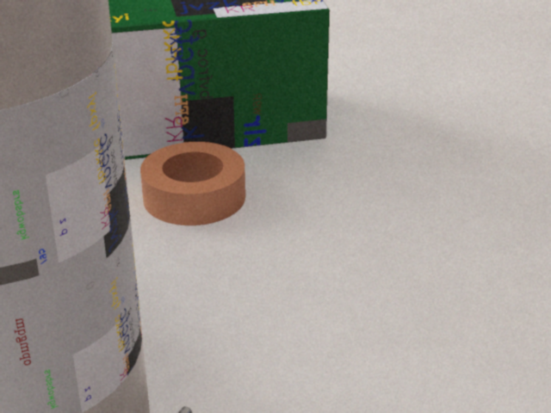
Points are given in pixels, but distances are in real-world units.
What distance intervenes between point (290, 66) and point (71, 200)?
275 mm

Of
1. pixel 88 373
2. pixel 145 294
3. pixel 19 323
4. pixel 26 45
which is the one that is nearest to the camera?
pixel 26 45

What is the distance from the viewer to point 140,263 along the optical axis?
0.46 metres

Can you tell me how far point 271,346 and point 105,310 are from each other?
11.5 cm

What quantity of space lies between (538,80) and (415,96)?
8.8 centimetres

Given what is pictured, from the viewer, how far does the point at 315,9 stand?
522 millimetres

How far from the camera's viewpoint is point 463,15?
73.4cm

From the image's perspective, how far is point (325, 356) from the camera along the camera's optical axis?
0.40 m

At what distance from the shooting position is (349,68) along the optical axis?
0.65 m

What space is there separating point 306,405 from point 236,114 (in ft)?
0.70

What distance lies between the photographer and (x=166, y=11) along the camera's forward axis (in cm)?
52.0

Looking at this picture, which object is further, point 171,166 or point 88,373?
point 171,166

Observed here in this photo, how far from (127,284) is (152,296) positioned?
0.12 metres

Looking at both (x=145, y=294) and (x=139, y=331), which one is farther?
(x=145, y=294)

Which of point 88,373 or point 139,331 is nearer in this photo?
point 88,373

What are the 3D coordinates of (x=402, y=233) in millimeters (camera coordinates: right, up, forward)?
(64, -14, 481)

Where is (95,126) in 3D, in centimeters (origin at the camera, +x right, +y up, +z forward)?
(-5.3, 2.3, 28.1)

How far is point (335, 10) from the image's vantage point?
0.74 metres

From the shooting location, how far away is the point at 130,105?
52.8cm

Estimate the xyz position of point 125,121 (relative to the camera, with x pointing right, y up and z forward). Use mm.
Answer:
(-83, 47, 532)

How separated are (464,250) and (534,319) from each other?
0.06 meters

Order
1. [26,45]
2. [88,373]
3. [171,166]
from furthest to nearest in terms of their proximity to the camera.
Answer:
1. [171,166]
2. [88,373]
3. [26,45]

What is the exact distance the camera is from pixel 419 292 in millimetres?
440
